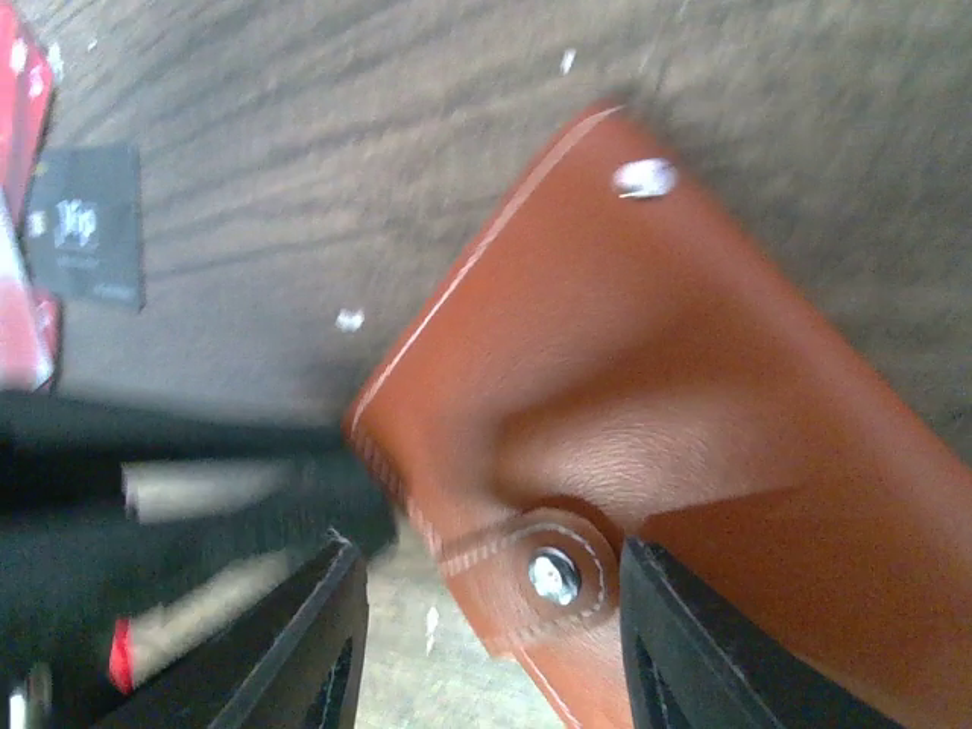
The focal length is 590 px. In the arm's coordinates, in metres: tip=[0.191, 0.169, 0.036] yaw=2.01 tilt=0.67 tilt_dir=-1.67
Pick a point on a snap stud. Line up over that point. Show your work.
Snap stud: at (555, 574)
Where the gripper would land: (547, 540)
Offset right in the image ≈ 0.003 m
Offset up in the image ≈ -0.006 m
Image right, in the arm's axes = (cos(yaw), sin(yaw)) = (cos(2.01), sin(2.01)) = (-0.425, 0.905)
Image up, in the arm's axes = (-sin(yaw), cos(yaw)) = (-0.905, -0.425)
Move = offset right × image right + offset up × image up = 0.003 × (-0.425, 0.905) + (-0.006) × (-0.905, -0.425) = (0.004, 0.005) m
New position = tip + move = (0.191, 0.169) + (0.004, 0.005) = (0.195, 0.174) m
Distance to move = √(0.004² + 0.005²) = 0.006 m
Lined up before the move (within 0.02 m)? 0.006 < 0.02, so yes
